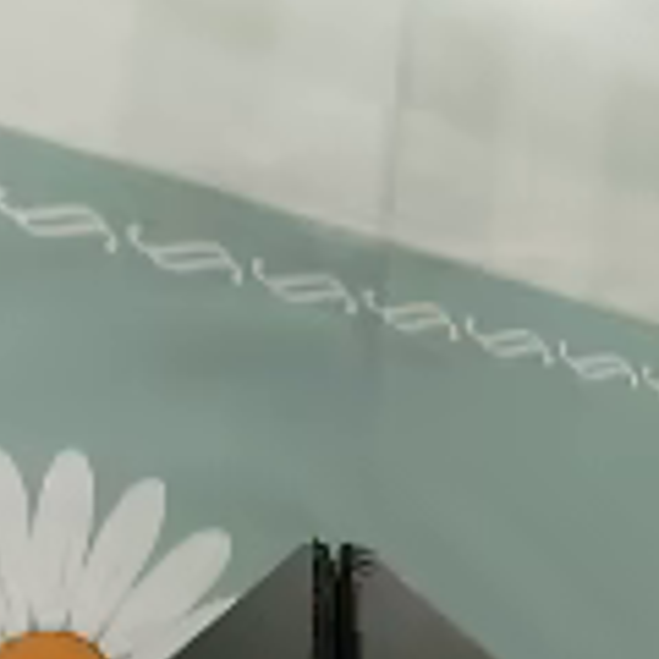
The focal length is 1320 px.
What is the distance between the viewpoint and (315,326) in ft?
1.16

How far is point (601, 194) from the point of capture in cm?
41.5

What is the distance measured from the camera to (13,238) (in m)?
0.31

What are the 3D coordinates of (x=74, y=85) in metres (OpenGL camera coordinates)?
(-0.062, 0.060, -0.327)

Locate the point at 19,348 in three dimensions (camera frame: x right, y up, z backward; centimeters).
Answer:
(-7.2, -0.5, -30.9)

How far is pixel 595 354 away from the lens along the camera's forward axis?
0.41 m

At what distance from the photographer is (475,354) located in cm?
38.0

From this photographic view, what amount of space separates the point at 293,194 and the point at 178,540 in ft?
0.32

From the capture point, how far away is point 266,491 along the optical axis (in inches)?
13.27

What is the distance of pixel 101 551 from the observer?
0.31 m

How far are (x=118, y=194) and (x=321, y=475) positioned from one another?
89 mm

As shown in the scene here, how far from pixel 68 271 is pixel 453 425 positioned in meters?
0.12

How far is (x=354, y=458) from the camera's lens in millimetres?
353

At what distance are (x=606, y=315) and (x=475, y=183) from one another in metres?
0.06

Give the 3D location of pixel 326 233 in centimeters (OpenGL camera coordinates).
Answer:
(-0.1, 2.6, -36.0)

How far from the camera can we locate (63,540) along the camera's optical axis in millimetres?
307

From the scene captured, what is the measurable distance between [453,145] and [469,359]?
63 mm

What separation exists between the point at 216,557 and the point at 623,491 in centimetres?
14.1
